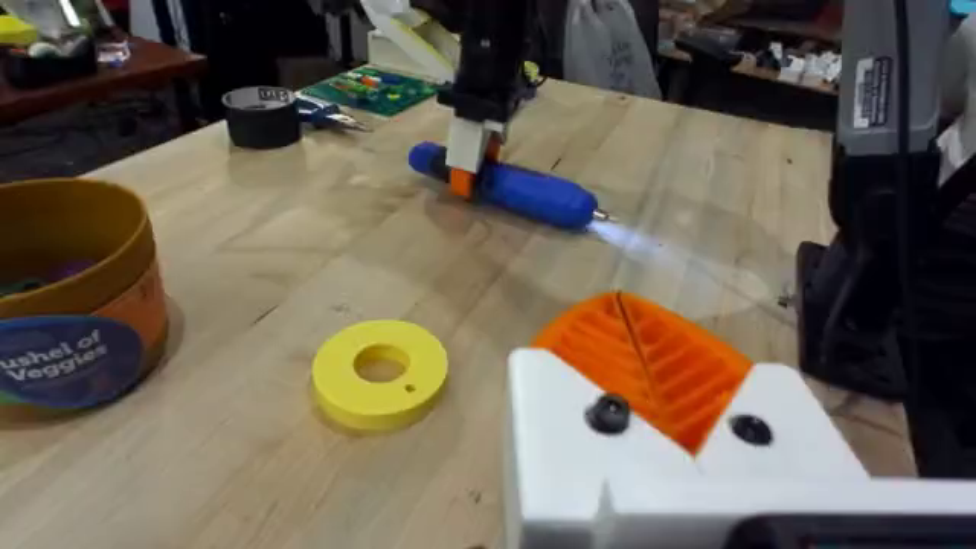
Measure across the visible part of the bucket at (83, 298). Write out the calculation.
True span ≈ 15.2 cm
Edge pixels: (83, 180), (83, 407)
Span in the image = 407 − 180 = 227 px
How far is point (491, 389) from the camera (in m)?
0.380
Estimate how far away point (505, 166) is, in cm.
56.9
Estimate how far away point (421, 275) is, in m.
0.480
